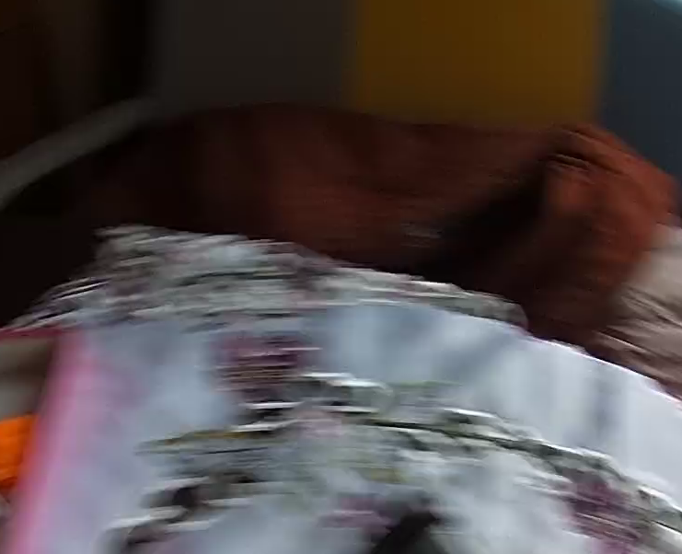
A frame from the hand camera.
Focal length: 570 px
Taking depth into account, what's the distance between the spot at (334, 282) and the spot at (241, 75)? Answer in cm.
Close to 64.8 centimetres.

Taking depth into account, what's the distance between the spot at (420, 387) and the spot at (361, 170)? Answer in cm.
Close to 43.6 centimetres.

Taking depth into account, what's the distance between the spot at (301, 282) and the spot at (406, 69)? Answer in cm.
Close to 57.9 centimetres.

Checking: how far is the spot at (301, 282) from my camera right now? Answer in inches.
It's about 16.9 inches away.

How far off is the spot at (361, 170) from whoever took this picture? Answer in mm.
Somewhere near 735 millimetres.

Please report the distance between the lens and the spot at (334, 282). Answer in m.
Maybe 0.438 metres.

